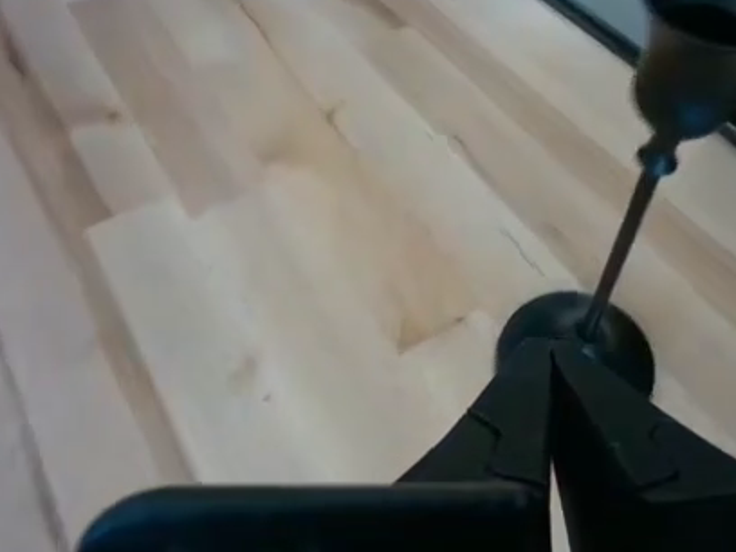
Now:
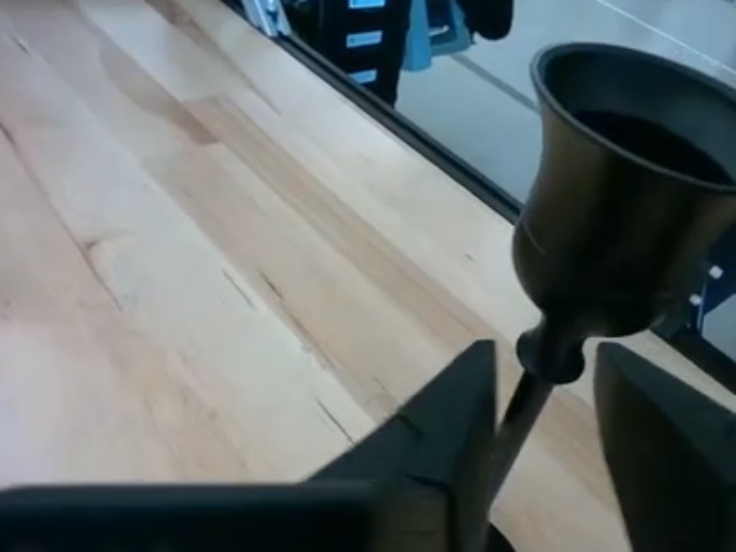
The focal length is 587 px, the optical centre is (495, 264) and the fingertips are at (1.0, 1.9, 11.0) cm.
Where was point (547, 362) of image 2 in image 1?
[652, 165]
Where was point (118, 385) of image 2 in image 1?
[364, 209]
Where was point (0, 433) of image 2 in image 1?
[302, 236]
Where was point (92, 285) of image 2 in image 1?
[339, 142]
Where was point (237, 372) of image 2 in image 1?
[442, 205]
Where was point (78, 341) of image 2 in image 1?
[336, 180]
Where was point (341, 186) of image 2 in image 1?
[507, 57]
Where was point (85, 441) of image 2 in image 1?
[353, 246]
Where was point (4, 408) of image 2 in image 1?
[301, 221]
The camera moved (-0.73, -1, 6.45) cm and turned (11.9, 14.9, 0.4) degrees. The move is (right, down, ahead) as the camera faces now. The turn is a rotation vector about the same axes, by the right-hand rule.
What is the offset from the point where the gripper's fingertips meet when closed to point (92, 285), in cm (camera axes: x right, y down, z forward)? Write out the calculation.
Same point in image 1: (339, 142)
Lens distortion: small
Corrected for the turn = (339, 142) rotated by (-11.9, -14.9, -0.4) degrees = (164, 262)
Disparity in x = 164 − 92 = 72 px
Pixels from centre = 164 − 495 = -331 px
Depth = (focal length × move right − pixels from centre × move ahead) / disparity = (587 × (-0.73) − (-331) × 6.45) / 72 = (-428.51 − (-2134.95)) / 72 = 1706.44 / 72 = 23.7 cm
Right of the camera ≈ -16.5 cm
Down from the camera ≈ 0.9 cm
Offset = (right, down, depth) − fingertips = (-16.5, 0.9, 23.7) − (1.0, 1.9, 11.0) = (-17.5, -1.0, 12.7) cm
Between the fingers? no
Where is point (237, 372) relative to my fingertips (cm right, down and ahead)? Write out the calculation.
Same point in image 1: (442, 205)
Lens distortion: small
Corrected for the turn = (442, 205) rotated by (-11.9, -14.9, -0.4) degrees = (280, 329)
Disparity in x = 280 − 237 = 43 px
Pixels from centre = 280 − 495 = -215 px
Depth = (focal length × move right − pixels from centre × move ahead) / disparity = (587 × (-0.73) − (-215) × 6.45) / 43 = (-428.51 − (-1386.75)) / 43 = 958.24 / 43 = 22.3 cm
Right of the camera = (x − centre x) × depth / focal length = (237 − 495) × 22.3 / 587 = -9.8 cm
Down from the camera = (y − centre y) × depth / focal length = (372 − 264) × 22.3 / 587 = 4.1 cm
Offset = (right, down, depth) − fingertips = (-9.8, 4.1, 22.3) − (1.0, 1.9, 11.0) = (-10.8, 2.2, 11.3) cm
Between the fingers? no
